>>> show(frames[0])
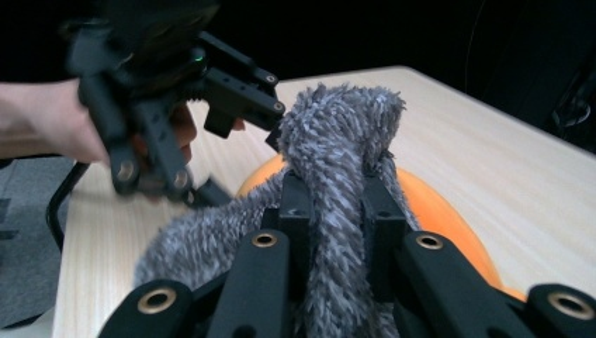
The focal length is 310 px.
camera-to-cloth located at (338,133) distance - 8.7cm
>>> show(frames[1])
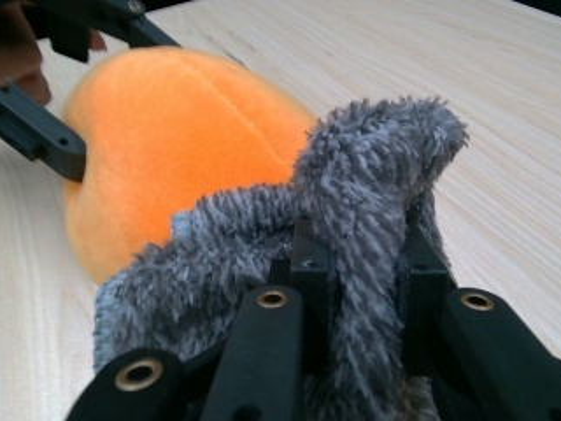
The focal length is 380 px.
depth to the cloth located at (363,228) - 7.9cm
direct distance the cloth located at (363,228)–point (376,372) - 2.8cm
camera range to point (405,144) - 8.4cm
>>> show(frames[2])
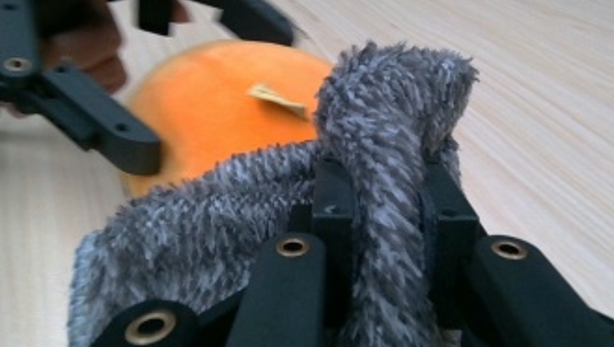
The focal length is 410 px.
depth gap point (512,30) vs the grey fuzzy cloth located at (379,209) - 28.9cm
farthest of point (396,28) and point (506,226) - point (396,28)
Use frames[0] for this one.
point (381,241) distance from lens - 7.2cm
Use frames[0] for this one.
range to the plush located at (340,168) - 8.2cm
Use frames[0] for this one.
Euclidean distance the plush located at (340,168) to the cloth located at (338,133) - 1.1cm
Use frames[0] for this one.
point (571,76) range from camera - 125.2cm
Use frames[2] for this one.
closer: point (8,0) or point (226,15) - point (8,0)
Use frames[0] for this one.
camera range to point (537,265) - 25.8cm
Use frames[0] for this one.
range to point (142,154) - 14.7cm
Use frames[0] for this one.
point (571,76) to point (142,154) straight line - 167.6cm
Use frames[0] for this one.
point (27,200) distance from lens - 120.5cm
